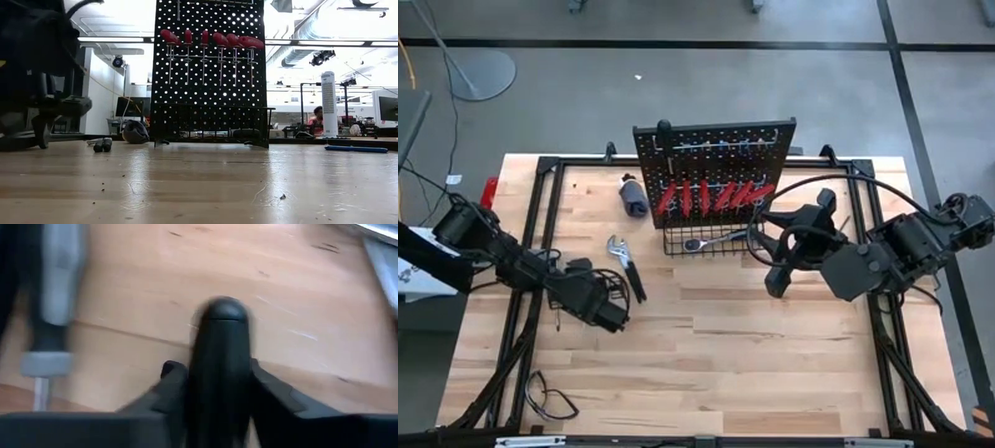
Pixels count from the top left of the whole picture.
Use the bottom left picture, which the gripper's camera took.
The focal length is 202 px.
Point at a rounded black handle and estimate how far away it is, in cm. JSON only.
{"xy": [219, 367], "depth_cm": 8.2}
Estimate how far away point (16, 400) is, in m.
0.108
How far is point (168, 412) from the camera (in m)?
0.062
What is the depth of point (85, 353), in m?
0.109
